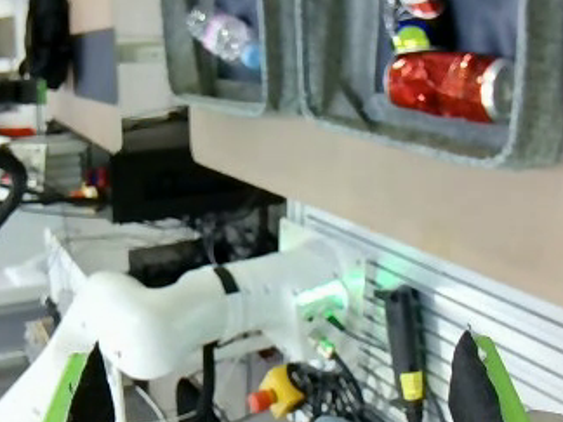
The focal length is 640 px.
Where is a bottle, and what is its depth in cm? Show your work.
Location: (221, 33)
Opposite edges: (218, 56), (231, 16)
Size in the image = √((231 - 218)² + (56 - 16)²) = 42 px
True size ≈ 5.8 cm
Depth = focal length × true size / size in the image = 640 × 5.8 / 42 = 88.4 cm
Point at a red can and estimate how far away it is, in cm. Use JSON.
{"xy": [464, 85], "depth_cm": 48.0}
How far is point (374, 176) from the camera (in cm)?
68.4
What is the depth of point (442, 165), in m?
0.590
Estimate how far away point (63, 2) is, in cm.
227.5
